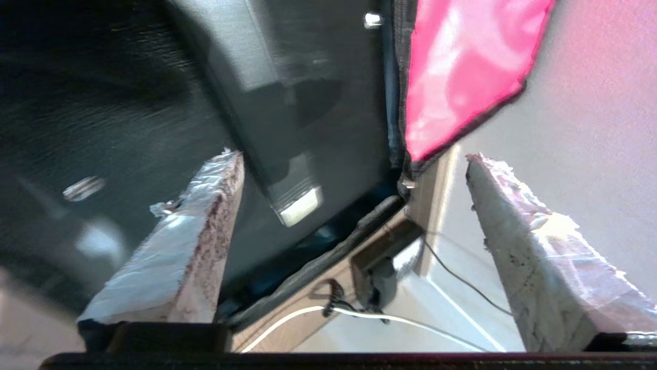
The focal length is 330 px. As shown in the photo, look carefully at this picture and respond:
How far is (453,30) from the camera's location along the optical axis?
237 mm

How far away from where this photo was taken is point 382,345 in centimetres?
76.7

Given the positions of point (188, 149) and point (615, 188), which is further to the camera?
point (615, 188)

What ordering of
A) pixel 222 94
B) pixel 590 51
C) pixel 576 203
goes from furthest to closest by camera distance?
pixel 576 203 → pixel 590 51 → pixel 222 94

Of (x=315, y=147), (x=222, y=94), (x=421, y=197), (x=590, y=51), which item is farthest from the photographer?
(x=421, y=197)

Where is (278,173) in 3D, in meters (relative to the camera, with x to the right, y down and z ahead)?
(-0.033, -0.009, 0.214)

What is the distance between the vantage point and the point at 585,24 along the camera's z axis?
0.292m

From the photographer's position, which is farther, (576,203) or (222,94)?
(576,203)

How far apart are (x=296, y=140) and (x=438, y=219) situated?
1.723 feet

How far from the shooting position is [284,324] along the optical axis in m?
0.672

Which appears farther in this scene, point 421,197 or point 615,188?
point 421,197

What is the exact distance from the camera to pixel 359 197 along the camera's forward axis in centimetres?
28.6

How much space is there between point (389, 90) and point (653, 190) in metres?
0.296

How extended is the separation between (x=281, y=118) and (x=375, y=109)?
7.8cm

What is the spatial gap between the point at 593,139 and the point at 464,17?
0.218 m

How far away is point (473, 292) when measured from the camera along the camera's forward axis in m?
0.704

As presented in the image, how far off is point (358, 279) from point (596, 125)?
51.1 cm

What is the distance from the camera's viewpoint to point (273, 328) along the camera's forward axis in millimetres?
654

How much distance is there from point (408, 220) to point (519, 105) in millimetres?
396

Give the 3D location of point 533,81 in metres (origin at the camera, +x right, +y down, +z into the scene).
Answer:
(0.226, -0.116, 0.358)

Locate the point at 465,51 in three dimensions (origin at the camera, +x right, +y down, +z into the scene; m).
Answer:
(0.107, -0.107, 0.255)

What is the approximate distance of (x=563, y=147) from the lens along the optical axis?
368 millimetres

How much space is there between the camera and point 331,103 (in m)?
0.205
